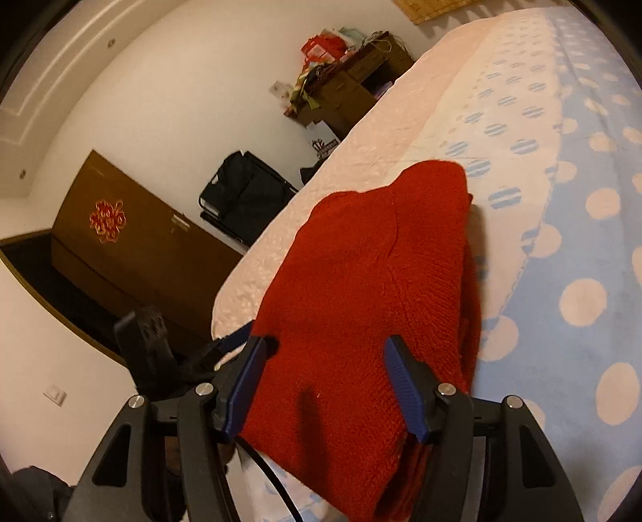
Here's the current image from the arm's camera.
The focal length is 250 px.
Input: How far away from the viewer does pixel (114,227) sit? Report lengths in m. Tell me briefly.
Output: Estimated at 1.25 metres.
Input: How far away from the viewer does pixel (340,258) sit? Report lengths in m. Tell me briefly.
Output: Estimated at 0.17 metres.
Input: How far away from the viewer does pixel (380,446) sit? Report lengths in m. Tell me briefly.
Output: Estimated at 0.09 metres.
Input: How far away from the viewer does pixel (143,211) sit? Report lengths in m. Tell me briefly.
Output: Estimated at 1.36 metres.
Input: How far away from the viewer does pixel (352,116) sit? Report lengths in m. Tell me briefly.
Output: Estimated at 1.43 metres.
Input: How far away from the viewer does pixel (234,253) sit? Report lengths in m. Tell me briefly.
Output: Estimated at 1.78 metres.
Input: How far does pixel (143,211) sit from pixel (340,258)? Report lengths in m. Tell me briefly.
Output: They're about 1.80 metres apart.
